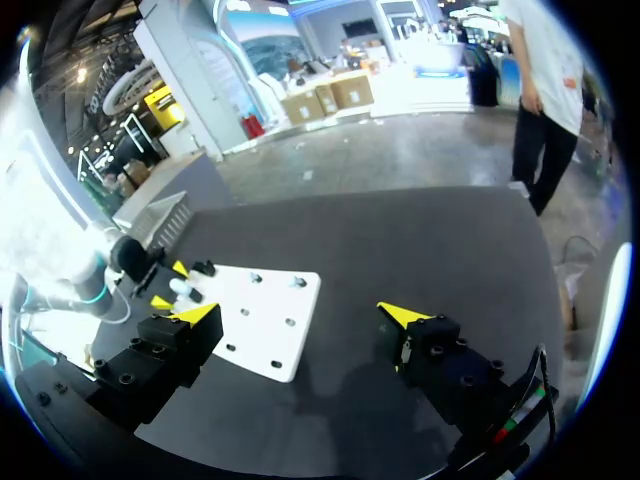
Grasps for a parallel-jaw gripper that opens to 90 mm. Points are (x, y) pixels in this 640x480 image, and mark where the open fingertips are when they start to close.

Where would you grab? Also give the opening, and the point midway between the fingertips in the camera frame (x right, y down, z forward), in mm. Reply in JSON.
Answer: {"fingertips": [[200, 284], [210, 257]], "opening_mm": 64, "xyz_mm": [-207, 76, 391]}

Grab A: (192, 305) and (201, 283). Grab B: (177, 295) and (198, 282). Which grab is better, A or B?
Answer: B

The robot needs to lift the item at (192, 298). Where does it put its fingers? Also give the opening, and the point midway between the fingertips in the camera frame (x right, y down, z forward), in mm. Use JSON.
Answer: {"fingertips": [[182, 302], [191, 281]], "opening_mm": 45, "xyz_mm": [-221, 108, 334]}

